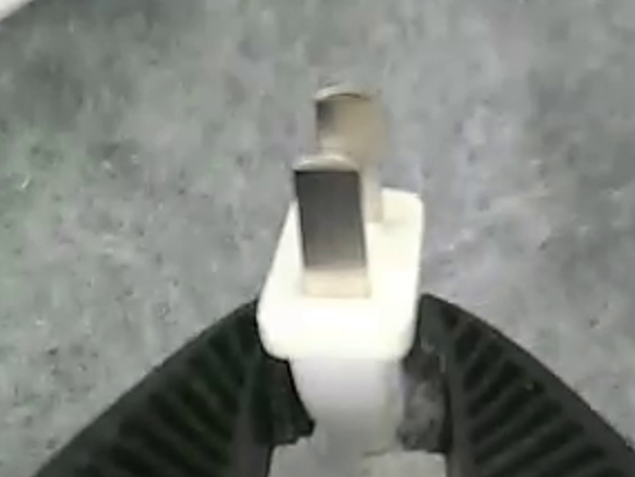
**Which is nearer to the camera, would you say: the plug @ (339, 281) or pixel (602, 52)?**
The plug @ (339, 281)

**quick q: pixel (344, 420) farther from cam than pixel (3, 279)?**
Nope

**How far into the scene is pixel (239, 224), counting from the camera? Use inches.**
8.5 inches

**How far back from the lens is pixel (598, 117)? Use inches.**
8.2 inches

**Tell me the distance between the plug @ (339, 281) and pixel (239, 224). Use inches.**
4.6 inches

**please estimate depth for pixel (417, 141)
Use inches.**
8.3 inches

